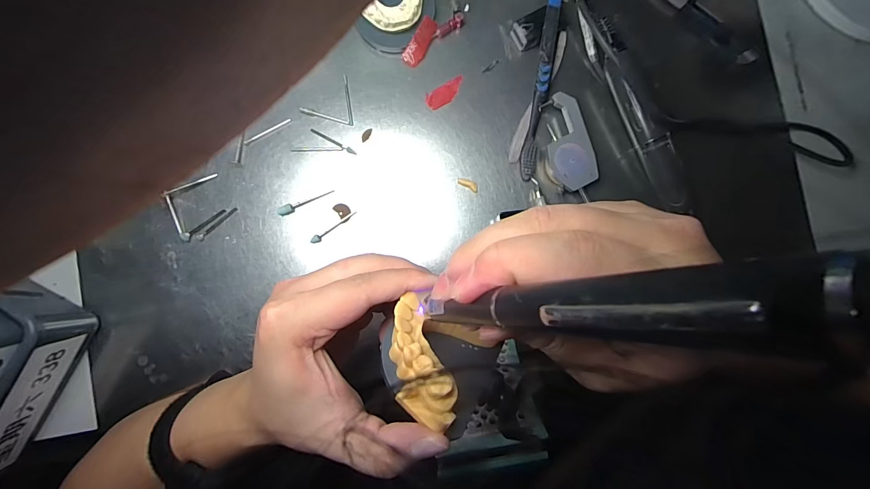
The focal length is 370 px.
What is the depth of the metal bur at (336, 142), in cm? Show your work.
Edges: (310, 130), (356, 154)
Real size ≈ 4.4 cm
Size in the image = √((356 - 310)² + (154 - 130)²) = 52 px
Distance = focal length · real size / size in the image = 370 · 4.4 / 52 = 31.3 cm
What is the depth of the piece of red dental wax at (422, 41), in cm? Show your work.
Edges: (434, 20), (407, 65)
Real size ≈ 4.4 cm
Size in the image = √((434 - 407)² + (65 - 20)²) = 52 px
Distance = focal length · real size / size in the image = 370 · 4.4 / 52 = 31.3 cm
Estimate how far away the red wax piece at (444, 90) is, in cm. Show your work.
Edges: (425, 102), (463, 79)
Real size ≈ 3.7 cm
Size in the image = √((463 - 425)² + (102 - 79)²) = 44 px
Distance = focal length · real size / size in the image = 370 · 3.7 / 44 = 31.1 cm
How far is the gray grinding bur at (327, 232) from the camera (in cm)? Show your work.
Edges: (309, 241), (356, 212)
Real size ≈ 4.5 cm
Size in the image = √((356 - 309)² + (241 - 212)²) = 55 px
Distance = focal length · real size / size in the image = 370 · 4.5 / 55 = 30.3 cm
